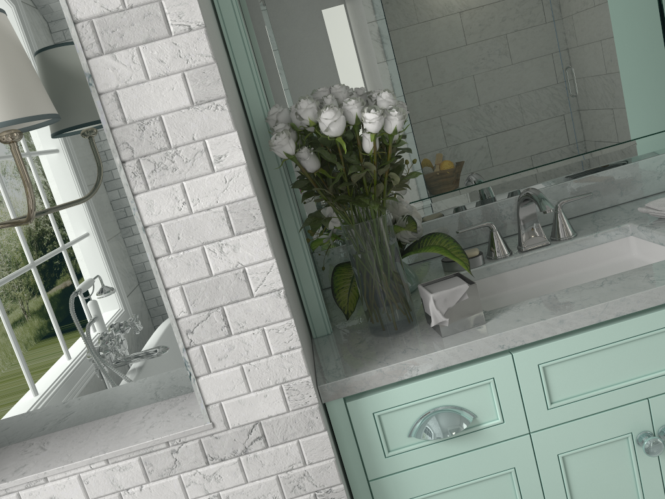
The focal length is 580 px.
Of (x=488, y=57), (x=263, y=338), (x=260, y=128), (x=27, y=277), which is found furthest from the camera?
(x=488, y=57)

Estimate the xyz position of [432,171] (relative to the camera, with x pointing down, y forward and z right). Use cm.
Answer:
(-18, 198, 34)

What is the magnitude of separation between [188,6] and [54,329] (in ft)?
2.64

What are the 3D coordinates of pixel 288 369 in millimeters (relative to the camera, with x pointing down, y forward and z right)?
(306, 1221, -94)

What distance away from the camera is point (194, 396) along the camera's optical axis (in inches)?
54.3

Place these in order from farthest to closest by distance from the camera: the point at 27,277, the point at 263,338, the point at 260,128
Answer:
1. the point at 260,128
2. the point at 27,277
3. the point at 263,338

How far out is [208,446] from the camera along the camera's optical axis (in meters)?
1.24

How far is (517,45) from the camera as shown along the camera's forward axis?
1.93m

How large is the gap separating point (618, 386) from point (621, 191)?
89 centimetres

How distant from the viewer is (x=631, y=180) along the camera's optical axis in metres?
2.03

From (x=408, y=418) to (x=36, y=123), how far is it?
1.03 meters

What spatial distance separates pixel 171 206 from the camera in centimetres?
114

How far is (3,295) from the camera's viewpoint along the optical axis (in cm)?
133

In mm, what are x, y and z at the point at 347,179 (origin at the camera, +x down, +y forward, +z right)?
(-113, 1407, 37)

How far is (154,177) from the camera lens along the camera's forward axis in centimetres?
113

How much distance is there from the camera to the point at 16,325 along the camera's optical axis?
134 centimetres

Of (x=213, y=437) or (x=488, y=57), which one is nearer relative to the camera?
(x=213, y=437)

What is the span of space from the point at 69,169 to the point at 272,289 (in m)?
0.54

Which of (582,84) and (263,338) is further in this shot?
(582,84)

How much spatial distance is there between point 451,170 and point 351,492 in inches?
42.3

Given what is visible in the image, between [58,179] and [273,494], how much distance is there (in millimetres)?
849

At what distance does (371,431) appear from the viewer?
1.35 meters

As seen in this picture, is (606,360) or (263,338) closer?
(263,338)
